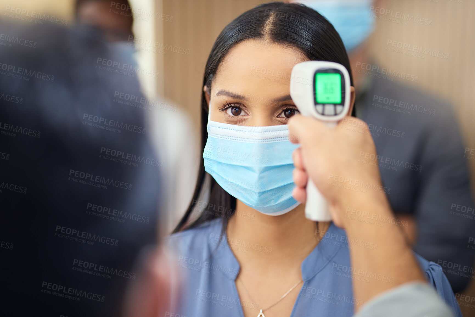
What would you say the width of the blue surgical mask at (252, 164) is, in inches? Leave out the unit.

5.9

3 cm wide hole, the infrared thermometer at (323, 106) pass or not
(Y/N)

N

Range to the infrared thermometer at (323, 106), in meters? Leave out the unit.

0.553

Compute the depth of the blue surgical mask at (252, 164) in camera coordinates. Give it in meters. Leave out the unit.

0.672

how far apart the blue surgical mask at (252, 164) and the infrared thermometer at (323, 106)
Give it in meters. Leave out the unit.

0.150

